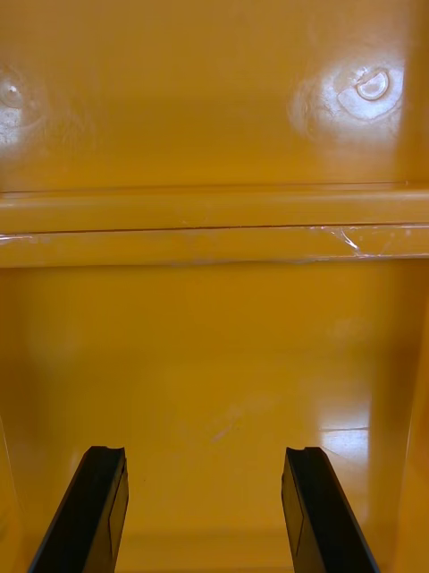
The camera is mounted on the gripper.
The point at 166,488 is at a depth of 0.269m.
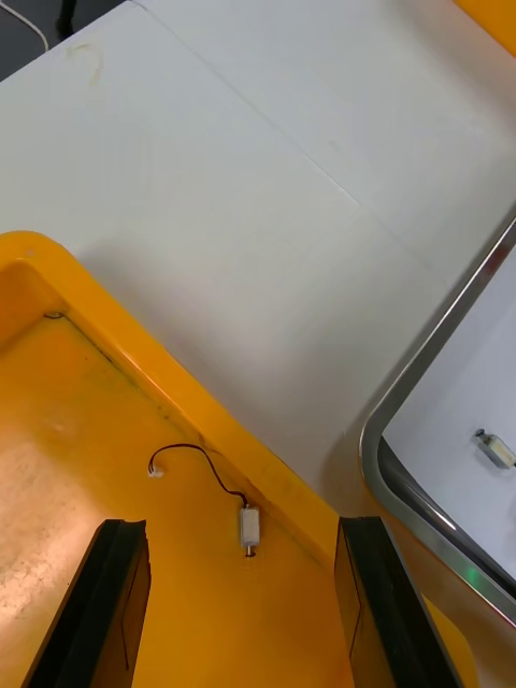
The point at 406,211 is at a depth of 0.318m.
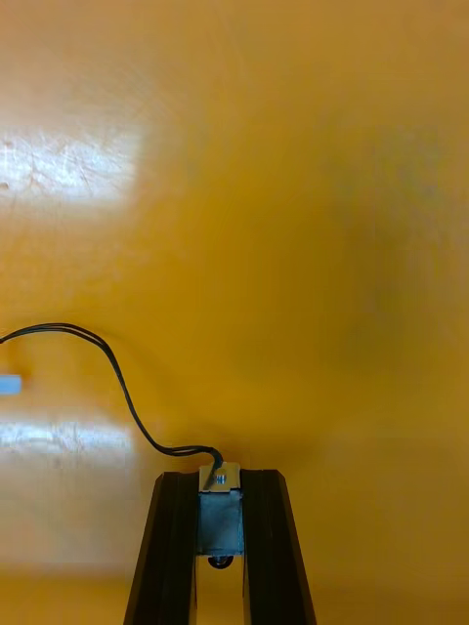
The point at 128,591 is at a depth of 0.124m.
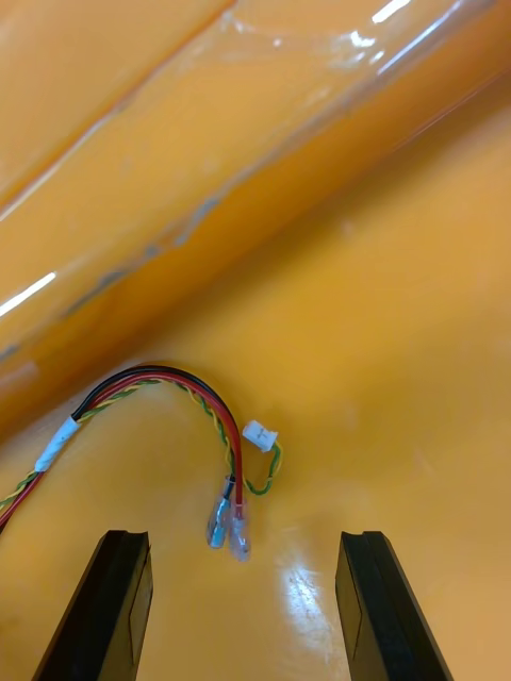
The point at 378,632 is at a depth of 0.074m.
